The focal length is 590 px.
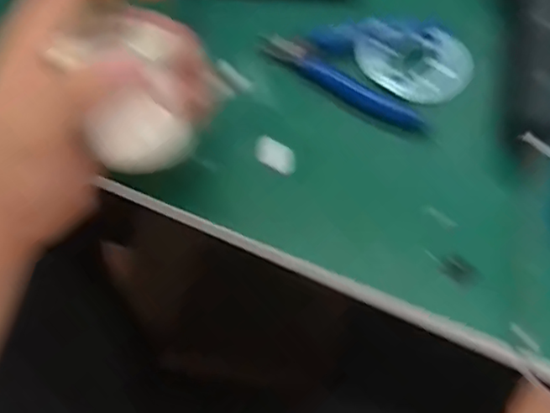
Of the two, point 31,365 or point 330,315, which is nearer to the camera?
point 31,365

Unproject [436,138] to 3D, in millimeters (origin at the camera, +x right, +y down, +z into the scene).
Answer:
(98, -42, 358)

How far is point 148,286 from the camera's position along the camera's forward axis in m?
0.714

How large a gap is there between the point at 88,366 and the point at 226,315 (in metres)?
0.170

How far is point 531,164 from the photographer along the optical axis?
33.3cm

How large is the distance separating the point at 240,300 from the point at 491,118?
452 mm

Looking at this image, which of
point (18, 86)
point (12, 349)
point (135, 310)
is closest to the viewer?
point (18, 86)

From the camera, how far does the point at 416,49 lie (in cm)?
38.3

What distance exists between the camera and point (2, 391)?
2.016 ft

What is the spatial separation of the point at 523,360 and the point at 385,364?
0.236 metres

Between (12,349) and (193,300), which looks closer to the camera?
(12,349)

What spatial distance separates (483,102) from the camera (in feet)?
1.179

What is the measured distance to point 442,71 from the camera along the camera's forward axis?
37.6 cm

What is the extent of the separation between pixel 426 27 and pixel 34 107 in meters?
0.245

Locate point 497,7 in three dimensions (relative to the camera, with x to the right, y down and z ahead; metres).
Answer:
(0.142, -0.126, 0.378)

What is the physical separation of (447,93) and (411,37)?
1.78 inches

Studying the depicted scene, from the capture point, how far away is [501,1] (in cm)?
37.9

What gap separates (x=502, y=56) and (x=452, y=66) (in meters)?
0.031

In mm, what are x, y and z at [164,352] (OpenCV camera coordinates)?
(-132, 173, 695)

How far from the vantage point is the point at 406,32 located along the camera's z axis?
0.385 meters

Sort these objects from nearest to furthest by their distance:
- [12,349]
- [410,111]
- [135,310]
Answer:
[410,111] < [12,349] < [135,310]

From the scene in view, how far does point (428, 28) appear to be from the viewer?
1.261ft

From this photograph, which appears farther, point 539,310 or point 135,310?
point 135,310
